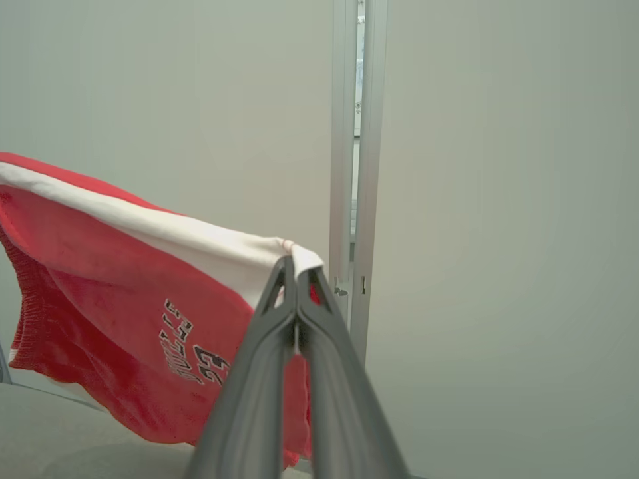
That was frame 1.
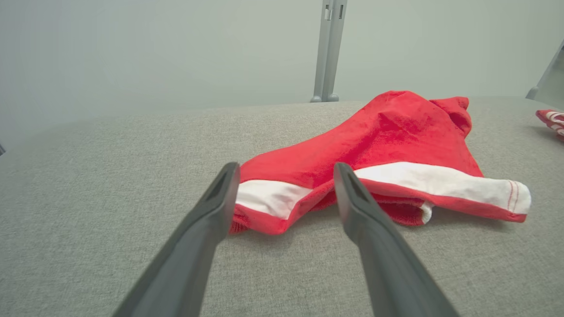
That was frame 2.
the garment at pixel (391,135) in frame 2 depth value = 10 in
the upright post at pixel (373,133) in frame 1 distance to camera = 20 in
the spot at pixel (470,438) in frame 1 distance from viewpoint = 24 in
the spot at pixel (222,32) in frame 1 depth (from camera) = 20 in
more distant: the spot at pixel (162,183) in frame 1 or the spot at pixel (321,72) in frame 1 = The spot at pixel (162,183) in frame 1
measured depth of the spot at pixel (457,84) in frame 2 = 34 in
